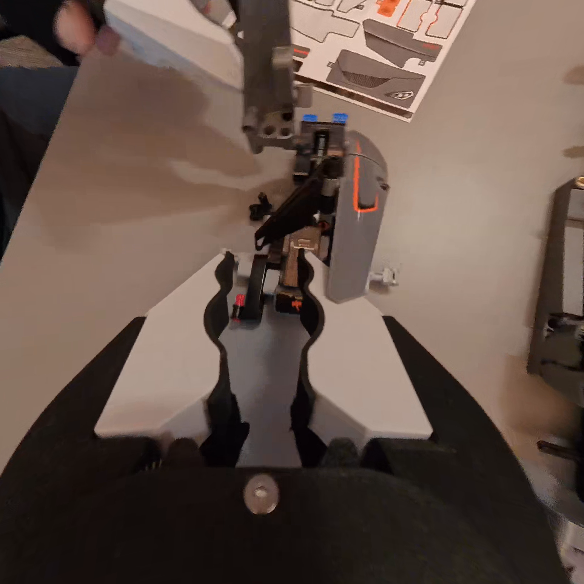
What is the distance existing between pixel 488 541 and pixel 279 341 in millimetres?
133

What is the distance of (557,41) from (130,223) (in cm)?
28.0

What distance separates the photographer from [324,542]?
0.046 metres

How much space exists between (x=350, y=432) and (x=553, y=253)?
0.162m

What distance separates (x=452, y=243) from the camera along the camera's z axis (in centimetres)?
17.7

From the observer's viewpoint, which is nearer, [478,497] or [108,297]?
[478,497]

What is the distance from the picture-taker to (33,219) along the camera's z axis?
205mm

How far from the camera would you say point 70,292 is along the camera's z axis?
19.5cm

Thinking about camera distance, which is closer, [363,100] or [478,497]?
[478,497]

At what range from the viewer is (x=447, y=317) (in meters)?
0.173

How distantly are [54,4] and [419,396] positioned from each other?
179 millimetres

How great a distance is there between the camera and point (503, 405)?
6.50 inches

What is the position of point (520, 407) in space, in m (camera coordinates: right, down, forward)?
(0.111, 0.056, 0.164)

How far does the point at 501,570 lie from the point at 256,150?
13.6 cm

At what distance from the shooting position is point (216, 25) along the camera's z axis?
0.360ft

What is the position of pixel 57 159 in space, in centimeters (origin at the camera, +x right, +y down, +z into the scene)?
(-17.7, -10.0, 20.9)

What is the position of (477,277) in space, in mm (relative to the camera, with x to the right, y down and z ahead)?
(98, -9, 174)

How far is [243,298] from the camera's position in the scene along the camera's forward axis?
16.9 centimetres

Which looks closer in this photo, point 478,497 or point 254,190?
point 478,497

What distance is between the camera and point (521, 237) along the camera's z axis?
174 mm
